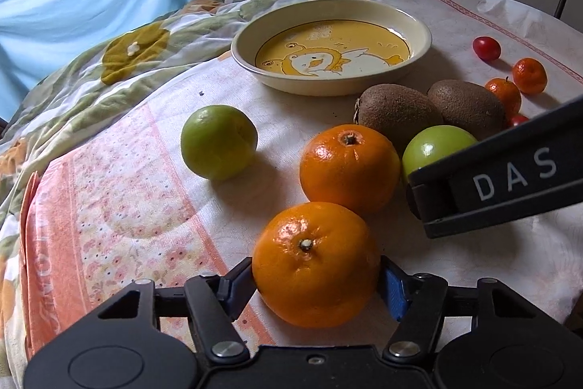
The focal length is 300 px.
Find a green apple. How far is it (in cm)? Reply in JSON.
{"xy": [219, 138], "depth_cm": 18.3}
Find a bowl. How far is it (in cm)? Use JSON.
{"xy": [326, 45], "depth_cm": 30.0}
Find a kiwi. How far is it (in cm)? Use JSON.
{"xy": [466, 105], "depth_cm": 19.3}
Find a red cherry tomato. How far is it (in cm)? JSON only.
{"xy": [486, 47], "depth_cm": 26.7}
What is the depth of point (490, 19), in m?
0.351
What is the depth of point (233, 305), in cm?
10.2
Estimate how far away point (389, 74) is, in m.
0.220
